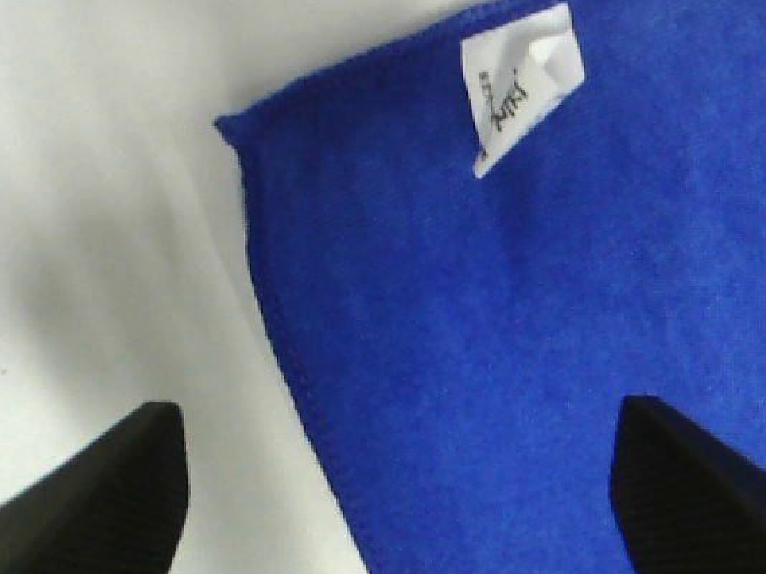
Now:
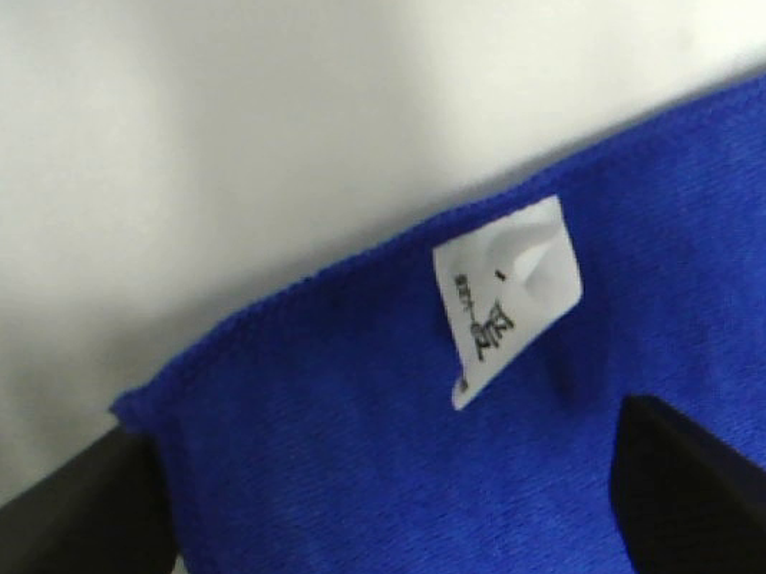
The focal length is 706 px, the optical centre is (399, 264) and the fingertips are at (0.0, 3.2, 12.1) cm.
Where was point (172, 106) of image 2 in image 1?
out of view
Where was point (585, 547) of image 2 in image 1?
[577, 323]
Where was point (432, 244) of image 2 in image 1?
[461, 37]
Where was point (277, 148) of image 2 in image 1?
out of view
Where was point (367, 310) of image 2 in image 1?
[406, 94]
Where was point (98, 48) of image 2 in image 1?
out of view
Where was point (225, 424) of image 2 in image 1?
[290, 180]
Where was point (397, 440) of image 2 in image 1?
[426, 213]
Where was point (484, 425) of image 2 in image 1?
[497, 206]
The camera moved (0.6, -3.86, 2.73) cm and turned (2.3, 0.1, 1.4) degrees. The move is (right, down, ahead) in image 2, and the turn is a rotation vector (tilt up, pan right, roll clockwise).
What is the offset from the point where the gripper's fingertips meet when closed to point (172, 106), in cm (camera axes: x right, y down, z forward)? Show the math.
In image 1: out of view, so can't triangulate
Estimated depth ≈ 11.4 cm
Right of the camera = (x − centre x) × depth / focal length = (172 − 399) × 11.4 / 706 = -3.7 cm
Down from the camera = (y − centre y) × depth / focal length = (106 − 264) × 11.4 / 706 = -2.6 cm
Offset = (right, down, depth) − fingertips = (-3.7, -2.6, 11.4) − (0.0, 3.2, 12.1) = (-3.7, -5.8, -0.7) cm
Between the fingers? no
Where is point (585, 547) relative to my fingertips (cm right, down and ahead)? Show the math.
In image 1: (577, 323)
Lens distortion: small
Corrected for the turn = (577, 323) rotated by (-2.3, -0.1, -1.4) degrees = (578, 347)
Disparity in y = 347 − 547 = -200 px
Pixels from centre = 347 − 264 = 83 px
Depth = (focal length × move down − pixels from centre × move ahead) / disparity = (706 × (-3.86) − 83 × 2.73) / (-200) = (-2725.16 − 226.59) / (-200) = -2951.75 / (-200) = 14.8 cm
Right of the camera = (x − centre x) × depth / focal length = (585 − 399) × 14.8 / 706 = 3.9 cm
Down from the camera = (y − centre y) × depth / focal length = (547 − 264) × 14.8 / 706 = 5.9 cm
Offset = (right, down, depth) − fingertips = (3.9, 5.9, 14.8) − (0.0, 3.2, 12.1) = (3.9, 2.7, 2.7) cm
Between the fingers? no
